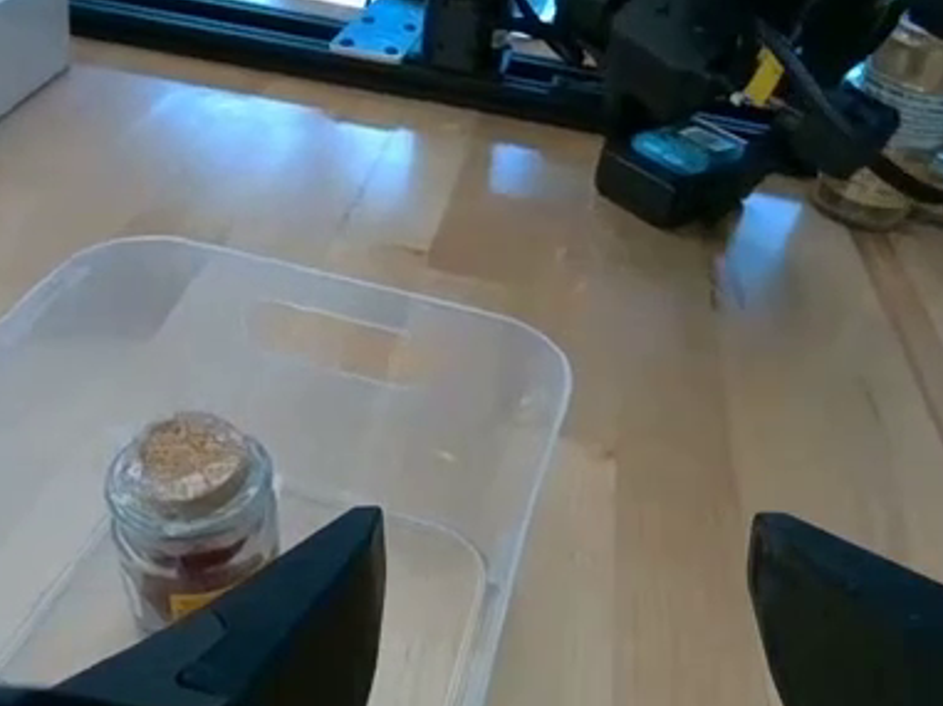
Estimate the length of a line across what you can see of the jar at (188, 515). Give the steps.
Physical size ≈ 3.9 cm
Endpoints: (112, 537), (274, 492)
Size in pixels = √((274 − 112)² + (537 − 492)²) = 168 px
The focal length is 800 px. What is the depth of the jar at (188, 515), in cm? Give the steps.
Depth = focal length × physical size / size in pixels = 800 × 3.9 / 168 = 18.6 cm
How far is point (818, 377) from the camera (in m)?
0.361
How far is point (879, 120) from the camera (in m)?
0.365
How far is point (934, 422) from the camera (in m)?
0.348
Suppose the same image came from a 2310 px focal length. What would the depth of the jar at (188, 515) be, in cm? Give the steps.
Depth = focal length × physical size / size in pixels = 2310 × 3.9 / 168 = 53.6 cm
